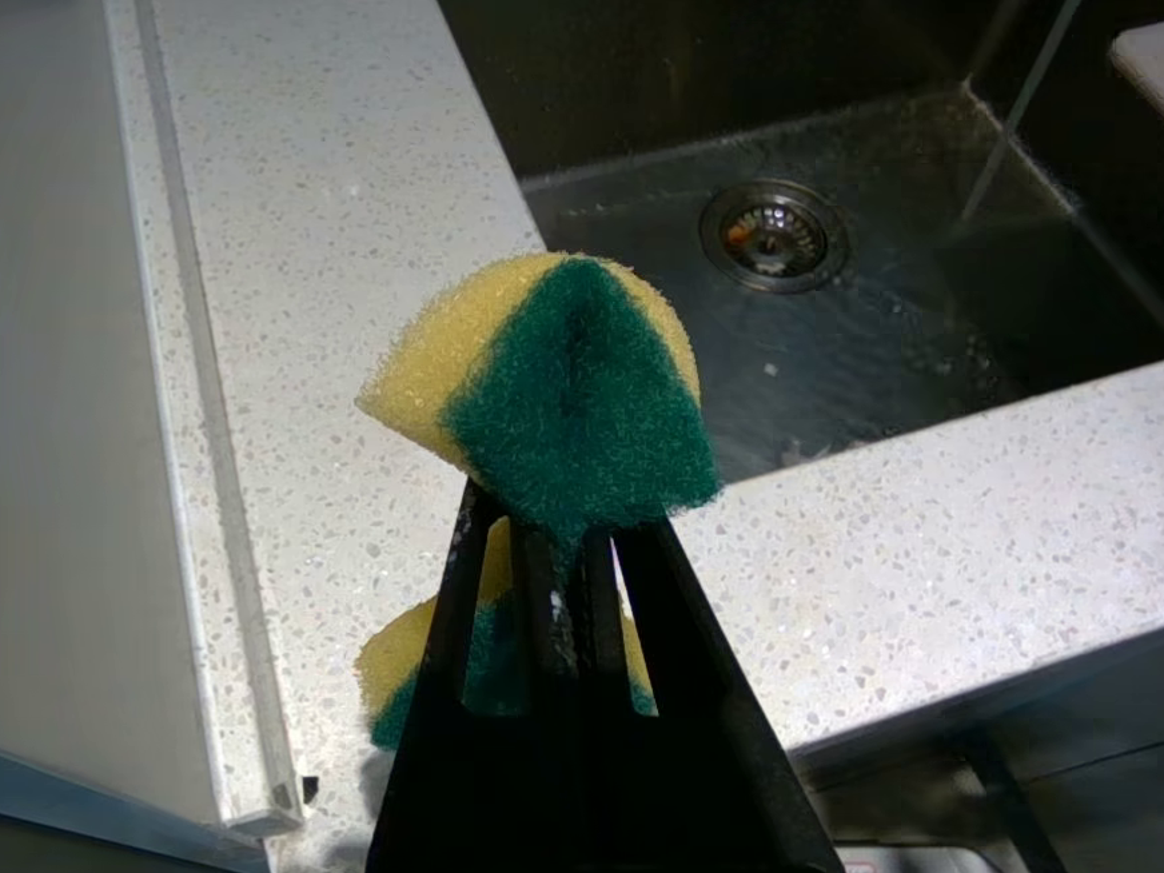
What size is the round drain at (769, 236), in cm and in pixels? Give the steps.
Actual span ≈ 11.7 cm
Endpoints: (701, 236), (845, 236)
Span in the image = 845 − 701 = 144 px
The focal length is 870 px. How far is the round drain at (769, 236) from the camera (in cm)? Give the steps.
Distance from the camera = focal length × actual span / span in the image = 870 × 11.7 / 144 = 70.7 cm
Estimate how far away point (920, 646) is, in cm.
30.3
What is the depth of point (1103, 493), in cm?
32.9
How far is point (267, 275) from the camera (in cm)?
39.7
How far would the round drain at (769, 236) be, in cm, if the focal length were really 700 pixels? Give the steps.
Distance from the camera = focal length × actual span / span in the image = 700 × 11.7 / 144 = 56.9 cm
